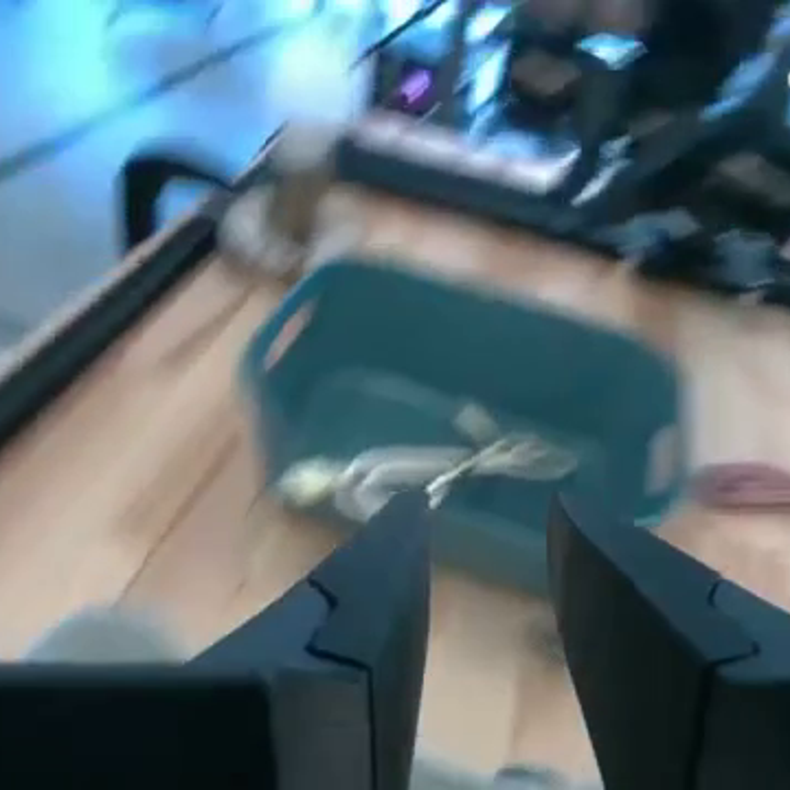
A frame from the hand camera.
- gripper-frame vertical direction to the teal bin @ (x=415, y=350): down
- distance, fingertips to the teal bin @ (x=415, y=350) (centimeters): 32
